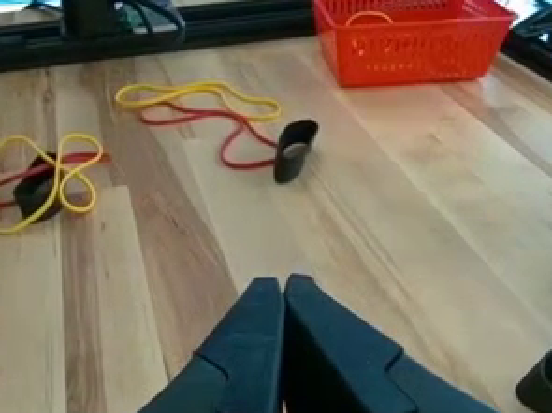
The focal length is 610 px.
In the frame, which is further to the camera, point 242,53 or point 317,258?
point 242,53

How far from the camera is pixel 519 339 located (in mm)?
293

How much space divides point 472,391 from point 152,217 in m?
0.198

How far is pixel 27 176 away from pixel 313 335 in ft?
1.067

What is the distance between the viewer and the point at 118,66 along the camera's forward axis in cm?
55.2

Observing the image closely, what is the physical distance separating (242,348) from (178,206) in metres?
0.304

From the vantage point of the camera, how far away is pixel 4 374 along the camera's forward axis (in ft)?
0.866

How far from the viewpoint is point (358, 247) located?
34.5cm

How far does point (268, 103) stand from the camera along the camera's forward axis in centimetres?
48.8

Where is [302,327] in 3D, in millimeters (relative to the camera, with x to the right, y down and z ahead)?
(3, 17, 83)

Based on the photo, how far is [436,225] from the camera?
0.363 metres

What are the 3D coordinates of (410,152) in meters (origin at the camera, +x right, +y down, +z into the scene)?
(0.092, -0.038, 0.431)

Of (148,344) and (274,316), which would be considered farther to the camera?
(148,344)

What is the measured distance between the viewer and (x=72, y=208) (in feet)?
1.178

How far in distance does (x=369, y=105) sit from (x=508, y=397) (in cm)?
27.5

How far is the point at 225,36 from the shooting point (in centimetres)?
59.3

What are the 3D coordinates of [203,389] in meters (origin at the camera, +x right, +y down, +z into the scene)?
(-0.008, 0.019, 0.064)

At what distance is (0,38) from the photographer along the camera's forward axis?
1.817ft

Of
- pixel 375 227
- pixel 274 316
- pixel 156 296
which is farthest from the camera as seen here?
pixel 375 227

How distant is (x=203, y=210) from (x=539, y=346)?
0.194m

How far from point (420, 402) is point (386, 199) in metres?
0.325

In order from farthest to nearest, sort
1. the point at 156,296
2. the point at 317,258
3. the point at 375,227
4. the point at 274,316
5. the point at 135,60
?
the point at 135,60 → the point at 375,227 → the point at 317,258 → the point at 156,296 → the point at 274,316
